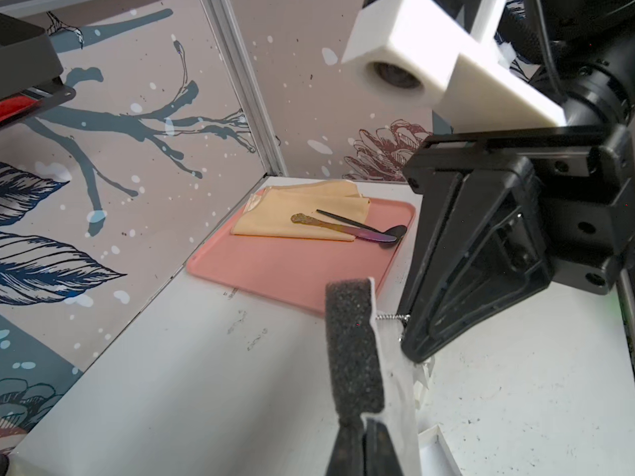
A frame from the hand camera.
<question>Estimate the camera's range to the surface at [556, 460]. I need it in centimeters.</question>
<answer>It's 29.6 cm away.</answer>
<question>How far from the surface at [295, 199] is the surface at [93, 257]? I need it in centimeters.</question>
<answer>Roughly 36.3 cm in a straight line.</answer>
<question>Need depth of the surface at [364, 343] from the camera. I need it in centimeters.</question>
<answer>I'd say 9.7 cm.</answer>
